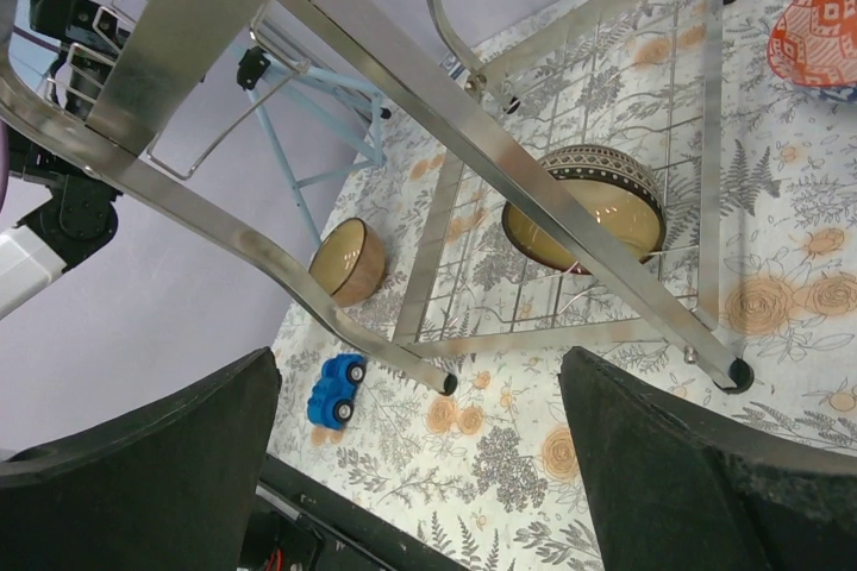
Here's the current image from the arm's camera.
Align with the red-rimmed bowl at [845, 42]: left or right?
Hmm, right.
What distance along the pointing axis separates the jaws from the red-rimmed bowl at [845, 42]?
Approximately 11.2 inches.
